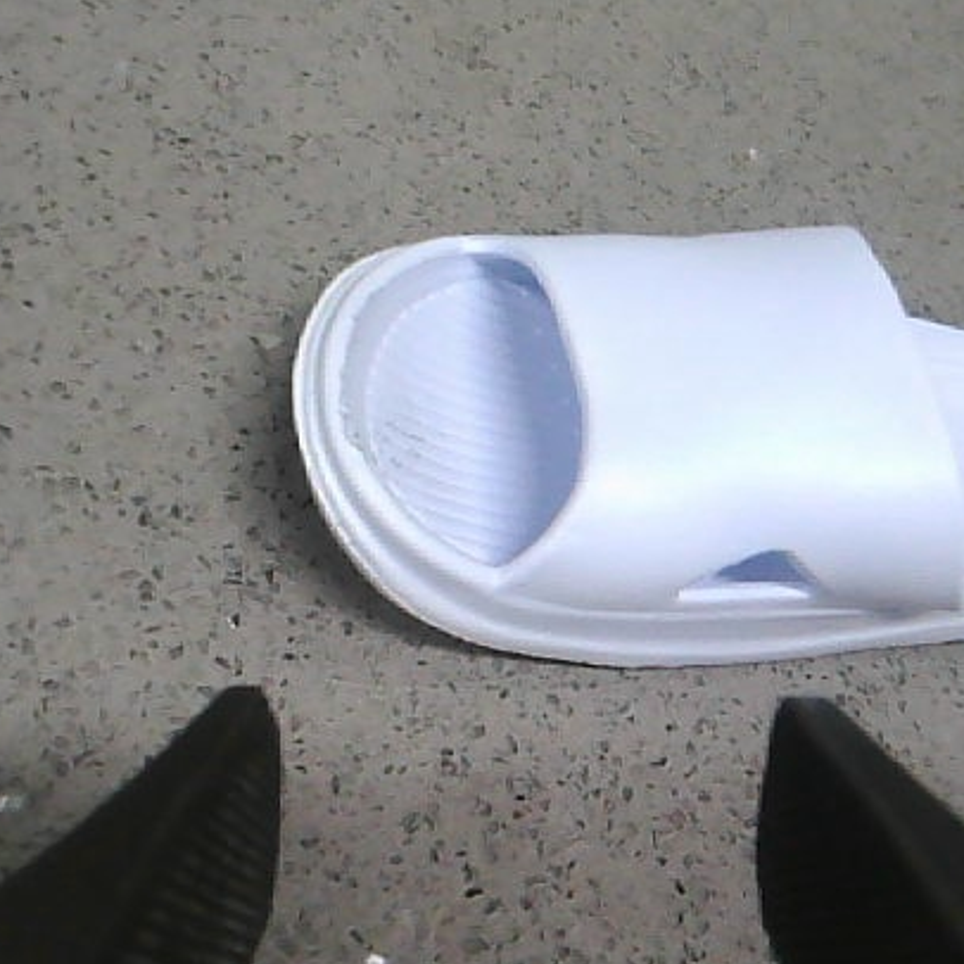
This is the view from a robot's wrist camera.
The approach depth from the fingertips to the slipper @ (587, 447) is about 10cm.
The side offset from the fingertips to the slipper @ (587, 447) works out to 1cm right.
